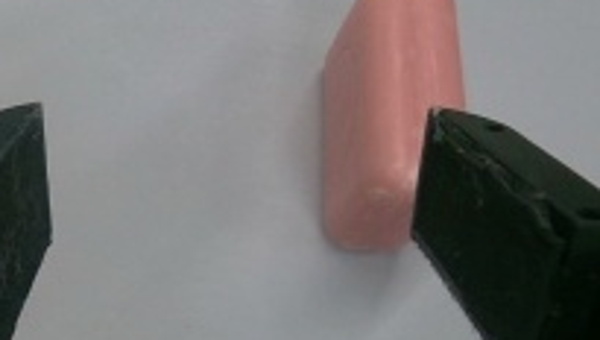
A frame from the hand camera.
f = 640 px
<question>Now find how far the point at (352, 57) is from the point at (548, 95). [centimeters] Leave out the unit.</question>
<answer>10.0</answer>
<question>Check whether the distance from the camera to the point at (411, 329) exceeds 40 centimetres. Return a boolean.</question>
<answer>false</answer>
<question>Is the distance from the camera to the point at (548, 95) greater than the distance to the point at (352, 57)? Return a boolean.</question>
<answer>true</answer>
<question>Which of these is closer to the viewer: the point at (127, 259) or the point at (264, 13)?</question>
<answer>point at (127, 259)</answer>
